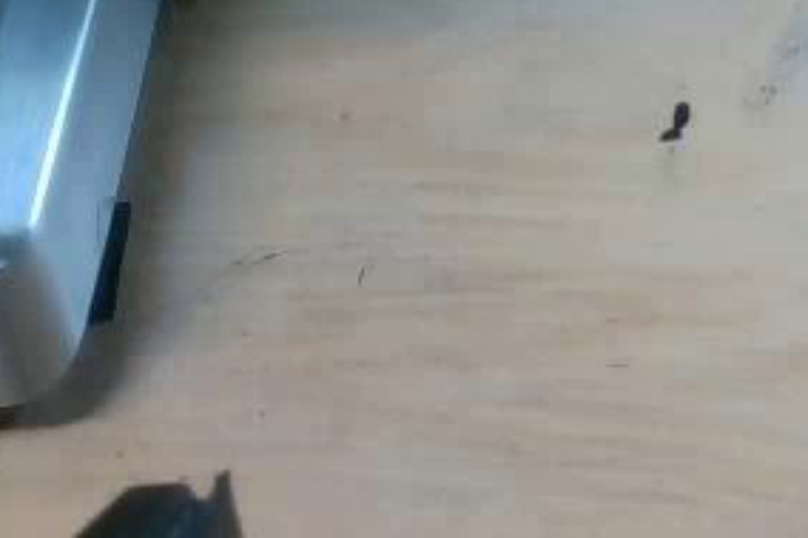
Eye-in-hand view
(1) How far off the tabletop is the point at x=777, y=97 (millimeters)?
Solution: roughly 0 millimetres
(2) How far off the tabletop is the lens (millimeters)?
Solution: roughly 328 millimetres
